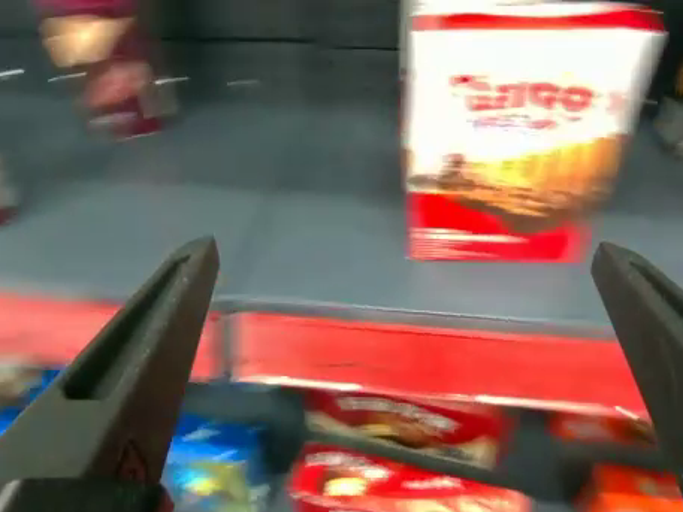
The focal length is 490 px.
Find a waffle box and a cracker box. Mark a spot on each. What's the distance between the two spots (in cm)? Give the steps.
Waffle box: pixel (354, 490), depth ≈ 51.4 cm
Cracker box: pixel (452, 430), depth ≈ 61.1 cm
Gap in the image plane ≈ 12.2 cm
Depth gap = 61.1 - 51.4 = 9.7 cm
Total distance = √(gap in the image plane² + depth gap²) = √(12.2² + 9.7²) = 15.6 cm
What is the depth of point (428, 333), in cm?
27.6
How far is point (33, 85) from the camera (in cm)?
50.7
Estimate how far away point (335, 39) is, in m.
0.469
